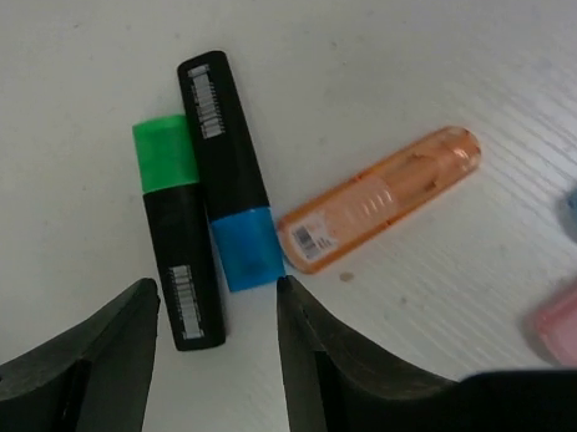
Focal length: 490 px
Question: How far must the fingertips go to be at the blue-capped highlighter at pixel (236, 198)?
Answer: 2.5 inches

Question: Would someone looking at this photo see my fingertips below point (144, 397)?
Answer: no

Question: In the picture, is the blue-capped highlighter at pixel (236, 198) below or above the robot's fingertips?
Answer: above

